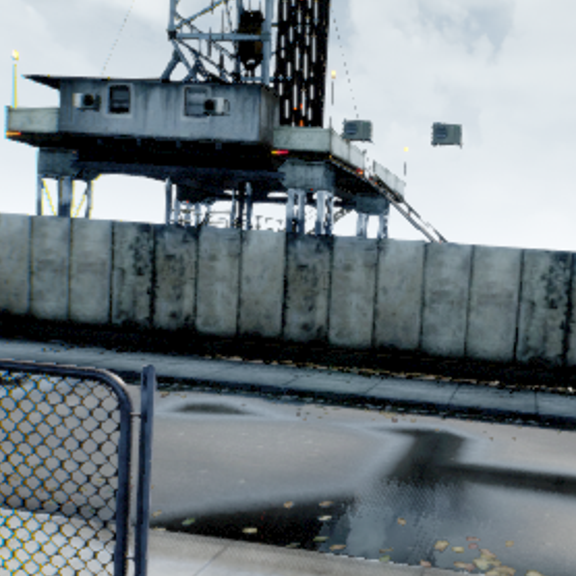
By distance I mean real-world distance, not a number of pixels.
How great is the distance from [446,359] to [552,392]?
9.14 feet

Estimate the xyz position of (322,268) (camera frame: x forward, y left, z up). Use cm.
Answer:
(1738, -99, 47)

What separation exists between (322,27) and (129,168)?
404 inches

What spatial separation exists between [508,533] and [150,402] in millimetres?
5340

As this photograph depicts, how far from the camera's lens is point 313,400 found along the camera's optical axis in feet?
46.6

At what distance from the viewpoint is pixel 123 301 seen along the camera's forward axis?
63.7ft

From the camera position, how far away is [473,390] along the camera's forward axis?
14879 mm

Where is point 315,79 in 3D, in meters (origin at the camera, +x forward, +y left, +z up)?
(28.65, -1.40, 8.69)

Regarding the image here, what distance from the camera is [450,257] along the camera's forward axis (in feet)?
53.1

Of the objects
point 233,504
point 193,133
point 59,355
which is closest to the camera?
point 233,504

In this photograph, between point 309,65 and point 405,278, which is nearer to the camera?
point 405,278

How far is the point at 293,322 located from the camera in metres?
17.7

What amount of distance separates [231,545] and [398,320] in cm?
1078

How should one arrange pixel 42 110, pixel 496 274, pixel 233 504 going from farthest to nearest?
pixel 42 110 > pixel 496 274 > pixel 233 504

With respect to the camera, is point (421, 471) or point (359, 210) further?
point (359, 210)

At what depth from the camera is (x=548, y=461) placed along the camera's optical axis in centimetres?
1009

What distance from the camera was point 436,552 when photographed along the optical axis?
6814 millimetres

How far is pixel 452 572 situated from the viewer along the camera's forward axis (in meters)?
5.92

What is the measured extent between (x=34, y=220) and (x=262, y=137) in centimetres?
697

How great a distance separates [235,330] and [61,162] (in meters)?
11.3

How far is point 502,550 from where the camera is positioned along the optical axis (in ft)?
22.4

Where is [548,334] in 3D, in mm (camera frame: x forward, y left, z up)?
(15370, -6406, -1161)

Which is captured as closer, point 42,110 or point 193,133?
point 193,133
